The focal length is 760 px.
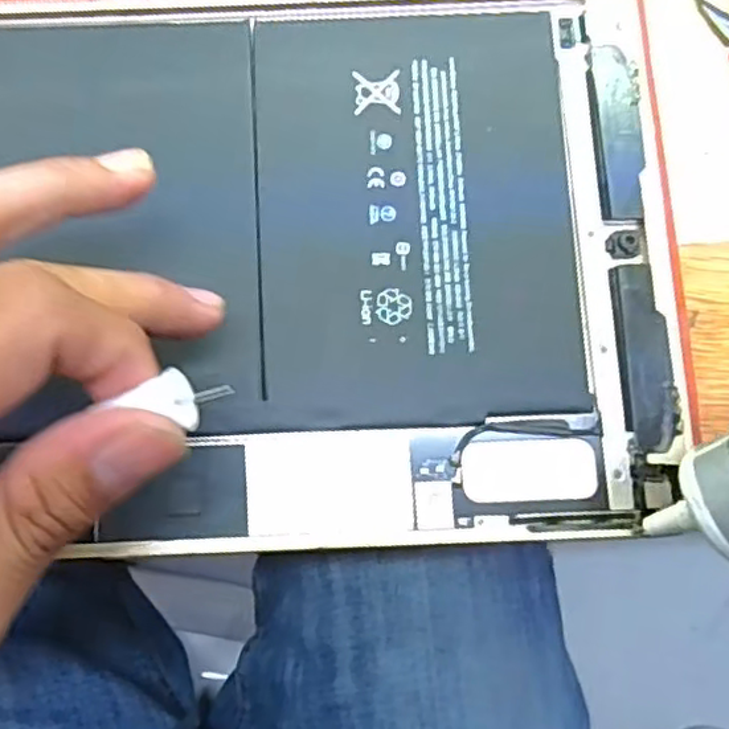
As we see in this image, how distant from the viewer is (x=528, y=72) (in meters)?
0.242

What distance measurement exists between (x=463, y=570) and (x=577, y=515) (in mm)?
131

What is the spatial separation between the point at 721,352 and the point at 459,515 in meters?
0.096

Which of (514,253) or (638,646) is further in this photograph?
(638,646)

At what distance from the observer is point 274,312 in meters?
0.219

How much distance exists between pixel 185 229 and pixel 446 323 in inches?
3.16

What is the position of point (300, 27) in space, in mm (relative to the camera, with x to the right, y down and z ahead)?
(-20, -104, 235)

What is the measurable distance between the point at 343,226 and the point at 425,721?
0.723 ft

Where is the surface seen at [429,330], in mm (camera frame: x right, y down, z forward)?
(18, -10, 225)

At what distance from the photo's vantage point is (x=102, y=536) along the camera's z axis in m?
0.203

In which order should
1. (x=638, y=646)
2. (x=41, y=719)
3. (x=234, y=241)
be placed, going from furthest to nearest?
(x=638, y=646) → (x=41, y=719) → (x=234, y=241)

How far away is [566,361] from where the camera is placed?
0.228 metres

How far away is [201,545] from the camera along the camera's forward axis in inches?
8.00

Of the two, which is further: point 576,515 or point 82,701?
point 82,701

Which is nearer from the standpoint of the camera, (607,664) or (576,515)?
(576,515)

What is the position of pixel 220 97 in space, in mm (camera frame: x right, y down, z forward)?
(-44, -81, 229)

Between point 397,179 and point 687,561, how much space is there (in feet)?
2.788

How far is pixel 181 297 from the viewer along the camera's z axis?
0.177m

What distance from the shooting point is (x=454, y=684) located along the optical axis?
332 mm

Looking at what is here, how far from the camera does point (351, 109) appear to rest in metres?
0.233

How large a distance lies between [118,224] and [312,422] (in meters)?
0.079

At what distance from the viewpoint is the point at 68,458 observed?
0.136 m

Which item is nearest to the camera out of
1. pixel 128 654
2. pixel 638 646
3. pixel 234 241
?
pixel 234 241
